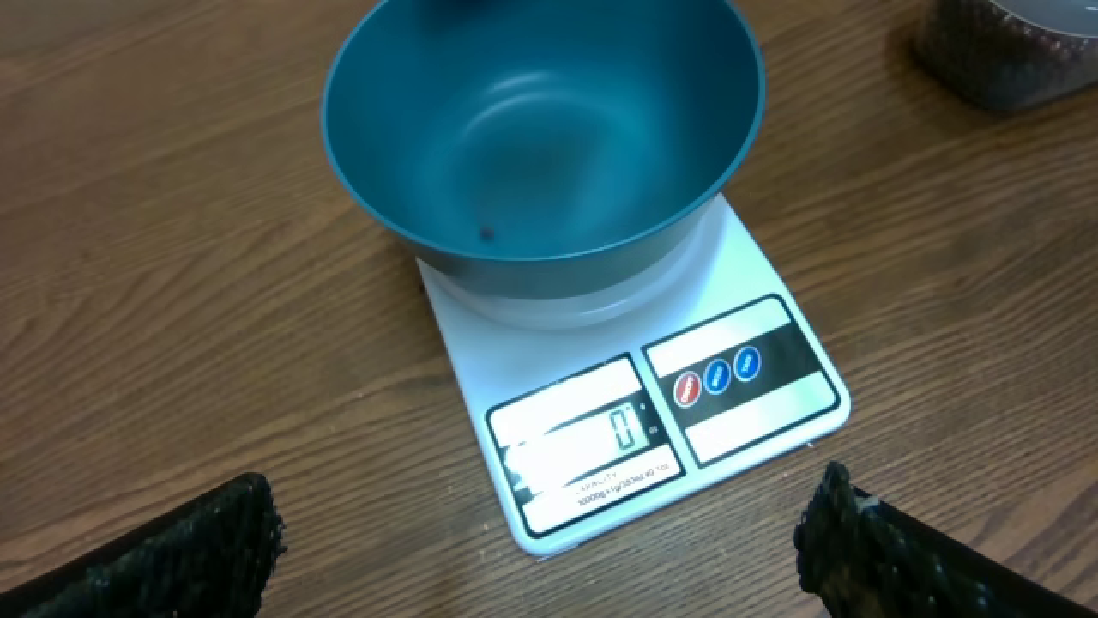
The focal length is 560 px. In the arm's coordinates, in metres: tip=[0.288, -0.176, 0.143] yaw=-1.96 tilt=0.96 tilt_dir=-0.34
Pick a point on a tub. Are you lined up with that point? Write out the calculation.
Tub: at (1013, 54)
Spot straight below the gripper: (575, 568)
Error right in the image ≈ 0.224 m
Error up in the image ≈ 0.229 m
Image right, in the arm's axes = (cos(yaw), sin(yaw)) = (cos(-1.96), sin(-1.96)) = (-0.379, -0.925)
Image up, in the arm's axes = (-sin(yaw), cos(yaw)) = (0.925, -0.379)
Move = error right * image right + error up * image up = 0.224 * (-0.379, -0.925) + 0.229 * (0.925, -0.379) = (0.127, -0.294) m
Goal = tip + move = (0.288, -0.176) + (0.127, -0.294) = (0.415, -0.470) m
Length of the move = sqrt(0.127^2 + (-0.294)^2) = 0.320 m
Lined up (within 0.02 m)? 0.320 >= 0.02, so no
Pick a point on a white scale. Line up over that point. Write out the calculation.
White scale: at (742, 258)
Spot straight below the gripper: (575, 568)
Error right in the image ≈ 0.080 m
Error up in the image ≈ 0.129 m
Image right, in the arm's axes = (cos(yaw), sin(yaw)) = (cos(-1.96), sin(-1.96)) = (-0.379, -0.925)
Image up, in the arm's axes = (-sin(yaw), cos(yaw)) = (0.925, -0.379)
Move = error right * image right + error up * image up = 0.080 * (-0.379, -0.925) + 0.129 * (0.925, -0.379) = (0.089, -0.123) m
Goal = tip + move = (0.288, -0.176) + (0.089, -0.123) = (0.377, -0.299) m
Length of the move = sqrt(0.089^2 + (-0.123)^2) = 0.152 m
Lined up already (within 0.02 m)? 0.152 >= 0.02, so no
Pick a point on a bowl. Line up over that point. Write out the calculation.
Bowl: at (541, 138)
Spot straight below the gripper: (575, 568)
Error right in the image ≈ -0.012 m
Error up in the image ≈ 0.196 m
Image right, in the arm's axes = (cos(yaw), sin(yaw)) = (cos(-1.96), sin(-1.96)) = (-0.379, -0.925)
Image up, in the arm's axes = (-sin(yaw), cos(yaw)) = (0.925, -0.379)
Move = error right * image right + error up * image up = -0.012 * (-0.379, -0.925) + 0.196 * (0.925, -0.379) = (0.186, -0.063) m
Goal = tip + move = (0.288, -0.176) + (0.186, -0.063) = (0.474, -0.239) m
Length of the move = sqrt(0.186^2 + (-0.063)^2) = 0.196 m
Lined up already (within 0.02 m)? 0.196 >= 0.02, so no
